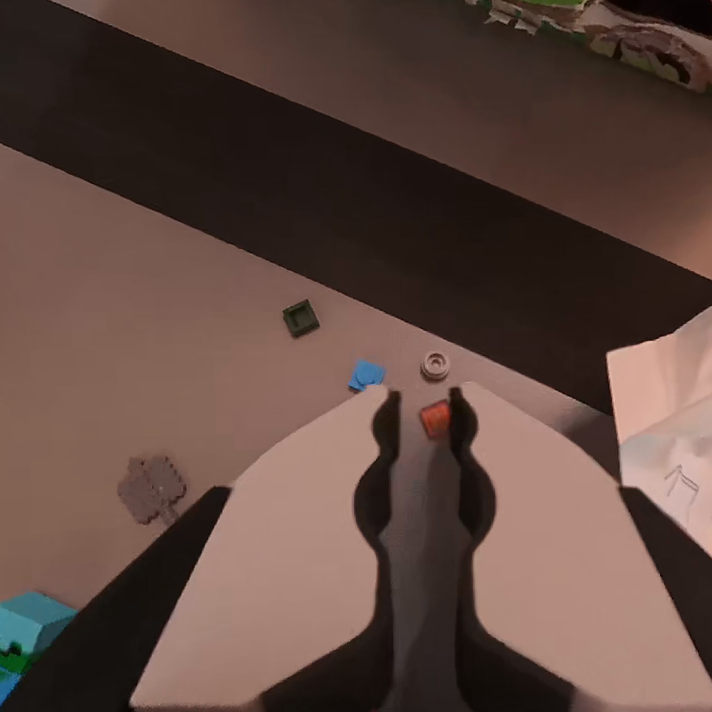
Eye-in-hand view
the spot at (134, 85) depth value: 0.197 metres
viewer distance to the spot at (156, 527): 0.160 metres
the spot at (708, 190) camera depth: 0.163 metres
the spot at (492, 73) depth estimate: 0.182 metres
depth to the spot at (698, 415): 0.115 metres
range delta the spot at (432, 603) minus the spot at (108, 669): 0.078 metres
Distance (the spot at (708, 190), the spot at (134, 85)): 0.174 metres
